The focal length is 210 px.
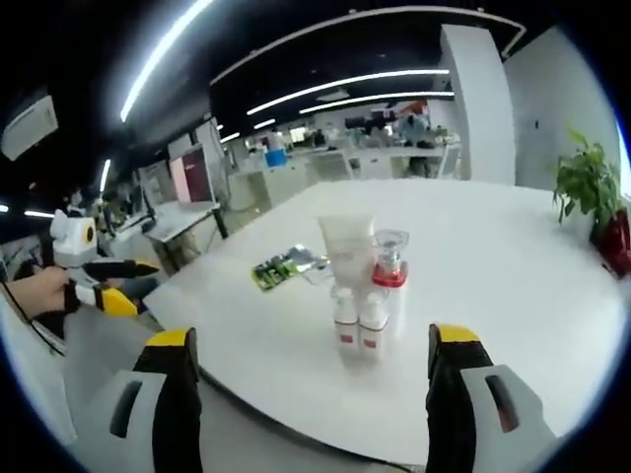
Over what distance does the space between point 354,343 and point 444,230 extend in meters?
0.447

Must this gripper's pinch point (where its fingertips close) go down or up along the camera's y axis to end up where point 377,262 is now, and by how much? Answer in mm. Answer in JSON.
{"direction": "up", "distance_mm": 28}

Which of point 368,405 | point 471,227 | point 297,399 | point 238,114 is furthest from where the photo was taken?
point 238,114

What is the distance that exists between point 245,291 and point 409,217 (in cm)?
53.0

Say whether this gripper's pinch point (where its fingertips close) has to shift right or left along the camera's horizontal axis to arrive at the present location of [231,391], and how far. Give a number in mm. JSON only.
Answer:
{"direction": "left", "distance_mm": 128}

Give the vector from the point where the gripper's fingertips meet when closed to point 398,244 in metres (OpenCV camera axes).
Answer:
(0.074, -0.048, 0.066)

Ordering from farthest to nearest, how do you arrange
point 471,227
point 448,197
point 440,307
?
point 448,197
point 471,227
point 440,307

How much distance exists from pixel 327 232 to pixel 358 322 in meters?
0.108

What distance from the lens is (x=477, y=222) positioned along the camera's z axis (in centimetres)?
49.3

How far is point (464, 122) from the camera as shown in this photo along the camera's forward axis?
183.0 cm

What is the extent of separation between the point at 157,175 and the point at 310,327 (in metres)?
5.042

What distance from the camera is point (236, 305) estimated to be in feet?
1.326

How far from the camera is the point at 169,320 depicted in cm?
38.1

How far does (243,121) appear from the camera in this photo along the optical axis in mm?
4683

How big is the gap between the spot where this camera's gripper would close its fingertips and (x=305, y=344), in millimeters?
200

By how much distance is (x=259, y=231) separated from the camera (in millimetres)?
765

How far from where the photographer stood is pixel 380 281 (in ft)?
0.688

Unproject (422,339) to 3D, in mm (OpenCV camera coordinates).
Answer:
(162, 149, 249)

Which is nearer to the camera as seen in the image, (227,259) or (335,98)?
(227,259)

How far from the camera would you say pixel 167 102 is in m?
0.514

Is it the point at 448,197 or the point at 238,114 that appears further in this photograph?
the point at 238,114

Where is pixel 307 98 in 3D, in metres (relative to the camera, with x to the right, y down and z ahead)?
(-0.111, -3.394, 4.262)

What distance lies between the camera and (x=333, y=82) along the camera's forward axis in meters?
3.702

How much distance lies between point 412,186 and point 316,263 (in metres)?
0.711

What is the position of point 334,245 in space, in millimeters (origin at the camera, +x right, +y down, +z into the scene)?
(26, 9, 237)

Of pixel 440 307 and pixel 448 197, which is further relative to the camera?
pixel 448 197

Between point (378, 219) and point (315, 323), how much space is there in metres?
0.433
